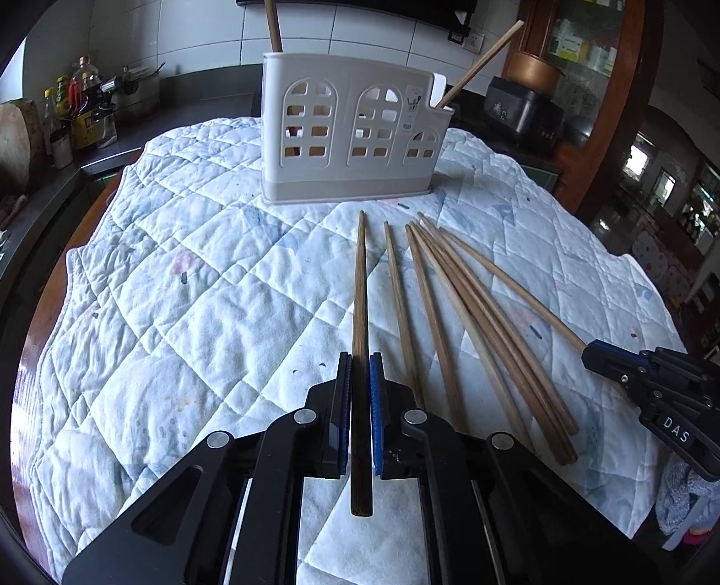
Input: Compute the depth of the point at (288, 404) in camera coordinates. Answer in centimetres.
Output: 13.5
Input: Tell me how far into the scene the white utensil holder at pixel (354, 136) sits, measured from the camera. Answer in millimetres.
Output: 223
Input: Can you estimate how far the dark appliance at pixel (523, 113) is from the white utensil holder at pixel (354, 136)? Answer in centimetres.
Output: 90.6
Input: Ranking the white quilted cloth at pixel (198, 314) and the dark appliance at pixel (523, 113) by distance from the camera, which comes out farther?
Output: dark appliance
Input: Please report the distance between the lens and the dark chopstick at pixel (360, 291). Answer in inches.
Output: 6.6
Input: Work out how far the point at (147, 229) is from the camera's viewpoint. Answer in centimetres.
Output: 20.7
